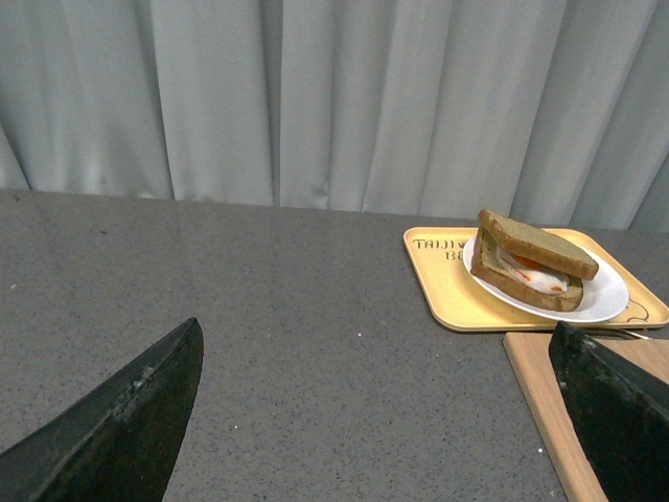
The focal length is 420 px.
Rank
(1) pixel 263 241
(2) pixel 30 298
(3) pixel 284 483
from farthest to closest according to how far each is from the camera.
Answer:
(1) pixel 263 241 → (2) pixel 30 298 → (3) pixel 284 483

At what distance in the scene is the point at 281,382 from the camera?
0.41 metres

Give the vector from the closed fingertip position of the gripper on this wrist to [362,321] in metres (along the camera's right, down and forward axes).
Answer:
(0.023, 0.058, 0.391)

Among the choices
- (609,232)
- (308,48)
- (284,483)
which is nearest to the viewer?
(284,483)

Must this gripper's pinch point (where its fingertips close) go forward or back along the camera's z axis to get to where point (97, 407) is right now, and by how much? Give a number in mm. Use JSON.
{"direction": "back", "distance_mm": 34}

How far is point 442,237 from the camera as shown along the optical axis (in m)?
0.67

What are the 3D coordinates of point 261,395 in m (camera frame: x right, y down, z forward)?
(-0.068, 0.131, 0.394)

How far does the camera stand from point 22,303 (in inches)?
19.22

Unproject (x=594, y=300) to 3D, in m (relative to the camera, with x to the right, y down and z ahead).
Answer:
(0.327, 0.055, 0.520)

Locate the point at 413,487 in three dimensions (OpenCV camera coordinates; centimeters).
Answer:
(6.2, 18.0, 32.3)

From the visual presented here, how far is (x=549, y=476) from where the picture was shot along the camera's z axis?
33.5cm

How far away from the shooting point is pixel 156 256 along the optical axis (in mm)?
587

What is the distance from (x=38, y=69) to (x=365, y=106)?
1.621 ft

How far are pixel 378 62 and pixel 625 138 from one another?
16.54 inches

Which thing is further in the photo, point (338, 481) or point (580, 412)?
point (338, 481)

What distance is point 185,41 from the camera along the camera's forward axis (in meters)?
0.58

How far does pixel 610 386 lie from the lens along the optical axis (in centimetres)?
7.9

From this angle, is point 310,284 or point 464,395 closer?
point 464,395

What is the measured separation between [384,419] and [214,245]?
1.210ft

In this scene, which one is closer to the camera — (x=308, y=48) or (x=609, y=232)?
(x=308, y=48)

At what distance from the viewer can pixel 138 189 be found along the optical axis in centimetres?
73.2

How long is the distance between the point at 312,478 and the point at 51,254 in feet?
1.59

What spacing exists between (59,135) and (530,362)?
766mm

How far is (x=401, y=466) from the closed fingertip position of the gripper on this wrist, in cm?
28.4

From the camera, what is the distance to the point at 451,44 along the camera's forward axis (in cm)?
58.1

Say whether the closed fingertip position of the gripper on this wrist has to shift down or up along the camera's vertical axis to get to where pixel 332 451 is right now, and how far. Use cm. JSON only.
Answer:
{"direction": "down", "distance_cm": 14.5}

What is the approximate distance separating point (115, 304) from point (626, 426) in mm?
526
